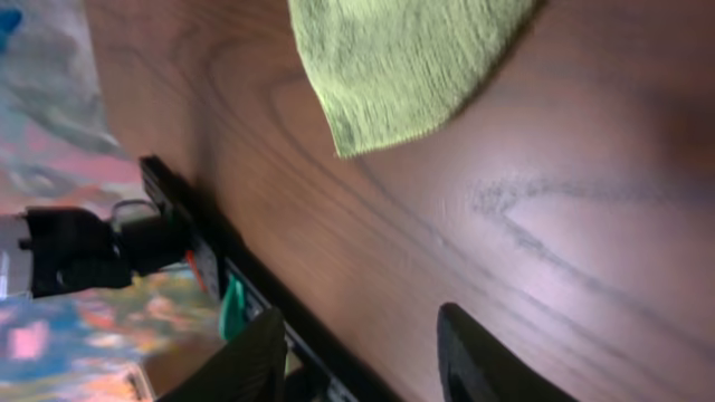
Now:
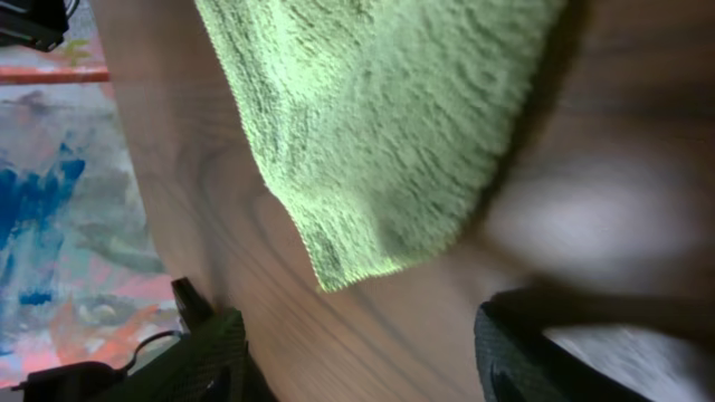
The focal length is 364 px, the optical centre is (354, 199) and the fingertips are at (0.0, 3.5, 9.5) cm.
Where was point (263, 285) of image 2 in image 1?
[264, 160]
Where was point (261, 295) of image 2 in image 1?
[259, 167]
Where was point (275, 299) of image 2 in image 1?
[275, 171]
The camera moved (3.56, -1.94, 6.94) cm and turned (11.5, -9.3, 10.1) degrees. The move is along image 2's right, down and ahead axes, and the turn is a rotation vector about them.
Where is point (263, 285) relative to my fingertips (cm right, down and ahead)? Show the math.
In image 1: (264, 160)
Lens distortion: small
Corrected for the turn = (264, 160) rotated by (-11.5, 9.3, -10.1) degrees = (326, 244)
Parallax in x = 326 − 263 = 63 px
Pixels from centre = 326 − 354 = -28 px
Depth = (focal length × move right − pixels from centre × move ahead) / parallax = (364 × 3.56 − (-28) × 6.94) / 63 = (1295.84 − (-194.32)) / 63 = 1490.16 / 63 = 23.7 cm
Right of the camera = (x − centre x) × depth / focal length = (263 − 354) × 23.7 / 364 = -5.9 cm
Down from the camera = (y − centre y) × depth / focal length = (285 − 199) × 23.7 / 364 = 5.6 cm
Offset = (right, down, depth) − fingertips = (-5.9, 5.6, 23.7) − (0.0, 3.5, 9.5) = (-5.9, 2.1, 14.2) cm
Between the fingers? no
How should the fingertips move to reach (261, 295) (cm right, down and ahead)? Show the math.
In image 1: (259, 167)
Lens distortion: small
Corrected for the turn = (259, 167) rotated by (-11.5, 9.3, -10.1) degrees = (322, 252)
Parallax in x = 322 − 261 = 61 px
Pixels from centre = 322 − 354 = -32 px
Depth = (focal length × move right − pixels from centre × move ahead) / parallax = (364 × 3.56 − (-32) × 6.94) / 61 = (1295.84 − (-222.08)) / 61 = 1517.92 / 61 = 24.9 cm
Right of the camera = (x − centre x) × depth / focal length = (261 − 354) × 24.9 / 364 = -6.4 cm
Down from the camera = (y − centre y) × depth / focal length = (295 − 199) × 24.9 / 364 = 6.6 cm
Offset = (right, down, depth) − fingertips = (-6.4, 6.6, 24.9) − (0.0, 3.5, 9.5) = (-6.4, 3.1, 15.4) cm
Between the fingers? no
